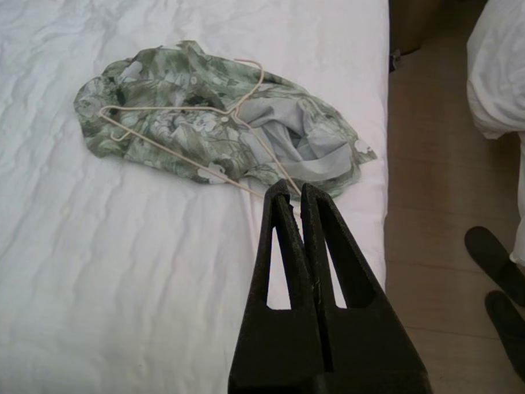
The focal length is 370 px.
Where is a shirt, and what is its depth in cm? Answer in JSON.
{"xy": [212, 121], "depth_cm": 61.7}
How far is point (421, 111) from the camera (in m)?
1.464
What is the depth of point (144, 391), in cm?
47.7
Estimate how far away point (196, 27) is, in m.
0.773
